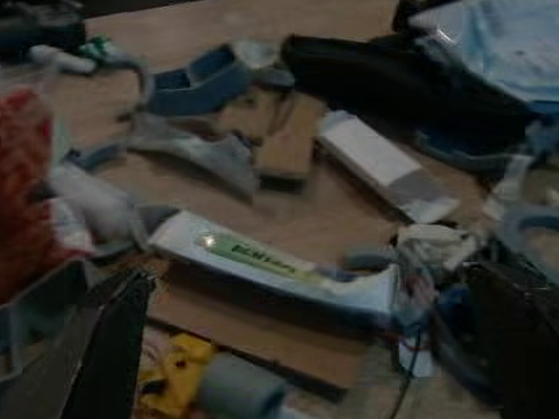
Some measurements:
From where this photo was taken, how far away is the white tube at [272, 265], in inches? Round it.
11 inches
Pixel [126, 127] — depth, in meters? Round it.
0.42 meters
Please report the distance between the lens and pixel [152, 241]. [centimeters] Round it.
28 centimeters
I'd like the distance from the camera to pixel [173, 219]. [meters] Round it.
0.30 meters
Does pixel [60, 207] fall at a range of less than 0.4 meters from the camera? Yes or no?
yes
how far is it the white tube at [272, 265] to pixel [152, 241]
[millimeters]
67 millimeters
